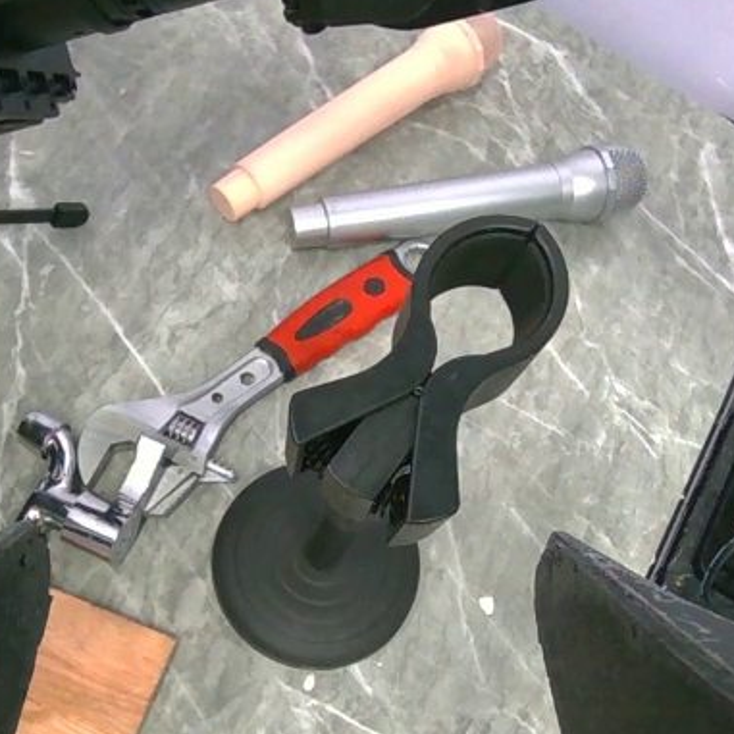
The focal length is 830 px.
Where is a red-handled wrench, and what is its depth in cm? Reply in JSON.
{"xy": [182, 420], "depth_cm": 45.0}
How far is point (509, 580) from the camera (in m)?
0.461
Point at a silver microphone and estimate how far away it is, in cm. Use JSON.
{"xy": [575, 189], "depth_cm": 52.7}
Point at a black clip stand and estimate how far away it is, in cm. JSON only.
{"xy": [318, 536], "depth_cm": 42.1}
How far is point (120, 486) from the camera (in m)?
0.437
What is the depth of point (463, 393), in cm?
22.8
